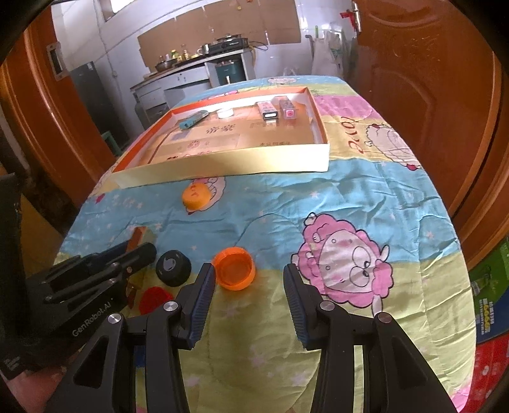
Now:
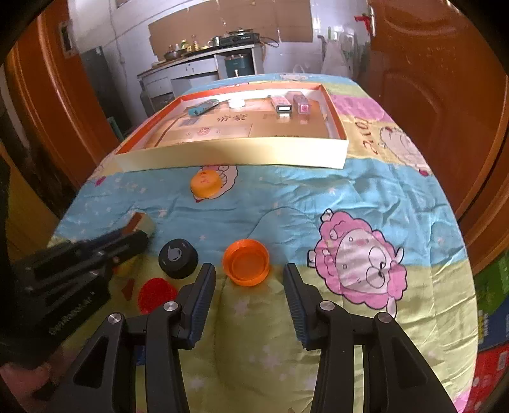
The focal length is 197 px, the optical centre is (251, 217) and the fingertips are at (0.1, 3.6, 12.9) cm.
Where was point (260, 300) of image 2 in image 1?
[247, 303]
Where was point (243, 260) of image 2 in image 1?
[230, 267]
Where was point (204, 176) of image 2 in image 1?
[194, 189]
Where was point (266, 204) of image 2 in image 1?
[252, 213]
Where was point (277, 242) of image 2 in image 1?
[262, 248]
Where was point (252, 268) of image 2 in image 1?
[239, 273]
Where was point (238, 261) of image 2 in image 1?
[226, 267]
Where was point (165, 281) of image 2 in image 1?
[162, 289]
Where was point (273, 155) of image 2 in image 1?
[259, 164]
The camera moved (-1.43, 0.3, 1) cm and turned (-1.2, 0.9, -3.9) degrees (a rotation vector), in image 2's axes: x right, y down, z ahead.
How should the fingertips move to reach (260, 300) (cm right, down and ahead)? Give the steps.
Same point in image 1: (247, 303)
Lens distortion: small
Without the rotation = (247, 303) rotated by (1.2, -0.9, 3.9) degrees = (238, 298)
Disparity in x = 238 - 260 = -22 px
Pixels from centre = 238 - 251 = -13 px
Depth = (focal length × move right - pixels from centre × move ahead) / disparity = (197 × (-1.43) - (-13) × 1) / (-22) = (-281.71 - (-13)) / (-22) = -268.71 / (-22) = 12.2 cm
Right of the camera ≈ 0.6 cm
Down from the camera ≈ 5.4 cm
From the fingertips = (right, down, depth) - fingertips = (0.6, 5.4, 12.2) - (0.1, 3.6, 12.9) = (0.5, 1.8, -0.7) cm
Between the fingers? maybe
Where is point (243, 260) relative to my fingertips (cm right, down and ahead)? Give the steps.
Same point in image 1: (230, 267)
Lens distortion: small
Without the rotation = (230, 267) rotated by (1.2, -0.9, 3.9) degrees = (224, 261)
Disparity in x = 224 - 243 = -19 px
Pixels from centre = 224 - 251 = -27 px
Depth = (focal length × move right - pixels from centre × move ahead) / disparity = (197 × (-1.43) - (-27) × 1) / (-19) = (-281.71 - (-27)) / (-19) = -254.71 / (-19) = 13.4 cm
Right of the camera = (x - centre x) × depth / focal length = (243 - 251) × 13.4 / 197 = -0.5 cm
Down from the camera = (y - centre y) × depth / focal length = (260 - 217) × 13.4 / 197 = 2.9 cm
From the fingertips = (right, down, depth) - fingertips = (-0.5, 2.9, 13.4) - (0.1, 3.6, 12.9) = (-0.6, -0.7, 0.5) cm
Between the fingers? maybe
